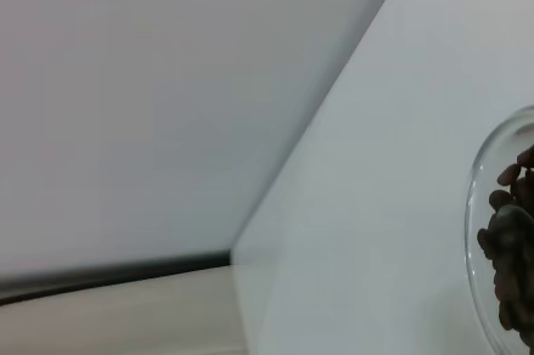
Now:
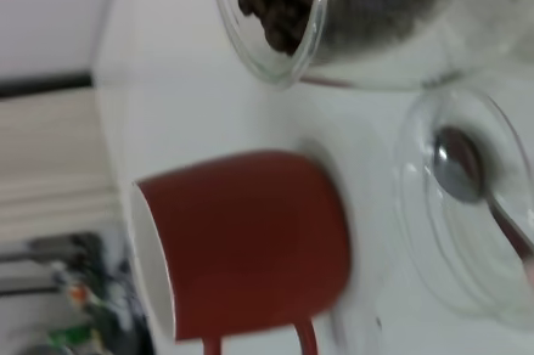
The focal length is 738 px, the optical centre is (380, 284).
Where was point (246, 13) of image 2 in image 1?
[507, 329]
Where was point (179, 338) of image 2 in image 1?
out of view
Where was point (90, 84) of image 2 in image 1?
[229, 262]
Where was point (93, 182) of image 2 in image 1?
[228, 353]
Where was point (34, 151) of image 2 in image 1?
[179, 326]
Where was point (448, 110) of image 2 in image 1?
out of view
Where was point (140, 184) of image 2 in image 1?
out of view
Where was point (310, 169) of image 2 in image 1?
out of view
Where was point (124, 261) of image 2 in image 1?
out of view
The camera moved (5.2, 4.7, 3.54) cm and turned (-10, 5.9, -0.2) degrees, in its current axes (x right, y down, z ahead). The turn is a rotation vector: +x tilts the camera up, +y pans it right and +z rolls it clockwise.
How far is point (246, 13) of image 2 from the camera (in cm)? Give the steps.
Same point in image 1: (507, 329)
Lens distortion: small
Without the rotation = (507, 329) rotated by (10, -5.9, 0.2) degrees = (430, 200)
Parallax in y = 200 - 13 = 187 px
Pixels from centre = 200 - 284 = -84 px
Depth = (focal length * move down - pixels from centre * move ahead) / parallax = (738 * 4.7 - (-84) * 3.54) / 187 = (3468.6 - (-297.36)) / 187 = 3765.96 / 187 = 20.1 cm
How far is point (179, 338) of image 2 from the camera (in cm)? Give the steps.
Same point in image 1: out of view, so can't triangulate
Depth by eye ≈ 33.6 cm
